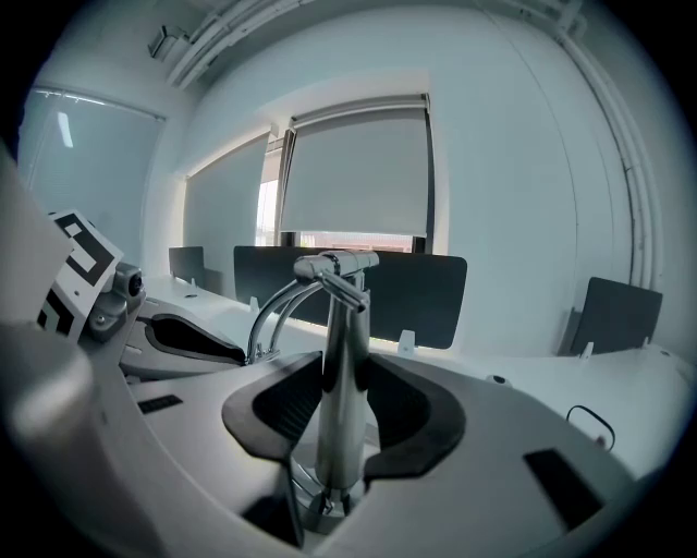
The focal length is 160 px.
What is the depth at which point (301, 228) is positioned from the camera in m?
0.783

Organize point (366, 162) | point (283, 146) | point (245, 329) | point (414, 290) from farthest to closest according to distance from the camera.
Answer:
point (283, 146) > point (366, 162) > point (245, 329) > point (414, 290)

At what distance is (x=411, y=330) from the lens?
40.1cm

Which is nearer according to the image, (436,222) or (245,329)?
(245,329)

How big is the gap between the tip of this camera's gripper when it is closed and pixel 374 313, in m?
0.338

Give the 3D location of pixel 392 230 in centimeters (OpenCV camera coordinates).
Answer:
(19.0, -19.3, 66.8)

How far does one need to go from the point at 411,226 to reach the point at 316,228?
42.9 centimetres

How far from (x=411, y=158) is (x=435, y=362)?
0.764 metres

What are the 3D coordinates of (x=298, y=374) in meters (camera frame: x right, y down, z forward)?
(-0.026, 0.052, 0.077)

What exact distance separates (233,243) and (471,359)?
1.240 metres

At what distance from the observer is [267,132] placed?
2.459ft

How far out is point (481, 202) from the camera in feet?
1.217

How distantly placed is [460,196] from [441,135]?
9.87 inches

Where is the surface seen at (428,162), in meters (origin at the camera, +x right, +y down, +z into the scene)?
(0.344, -0.481, 0.578)

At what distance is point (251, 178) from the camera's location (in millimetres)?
806

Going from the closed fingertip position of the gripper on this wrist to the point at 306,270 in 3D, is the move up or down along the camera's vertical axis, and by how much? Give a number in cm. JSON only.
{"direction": "up", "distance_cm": 5.5}

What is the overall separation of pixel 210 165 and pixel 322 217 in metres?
1.210

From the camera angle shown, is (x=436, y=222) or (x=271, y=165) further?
(x=271, y=165)

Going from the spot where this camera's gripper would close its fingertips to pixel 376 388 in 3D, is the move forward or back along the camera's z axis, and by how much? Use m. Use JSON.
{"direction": "back", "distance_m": 0.019}

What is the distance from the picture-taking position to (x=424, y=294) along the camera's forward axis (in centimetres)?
37.9

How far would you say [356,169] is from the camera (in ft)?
2.198

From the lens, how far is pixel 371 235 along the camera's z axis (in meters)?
0.781

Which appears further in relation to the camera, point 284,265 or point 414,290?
point 284,265

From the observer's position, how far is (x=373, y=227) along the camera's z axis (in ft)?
2.254

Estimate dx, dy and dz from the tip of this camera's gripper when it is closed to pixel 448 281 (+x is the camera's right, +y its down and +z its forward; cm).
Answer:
(24.6, -4.0, 24.9)

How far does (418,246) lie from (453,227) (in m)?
0.289

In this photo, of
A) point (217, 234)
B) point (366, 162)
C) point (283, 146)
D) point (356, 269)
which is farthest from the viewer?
point (217, 234)
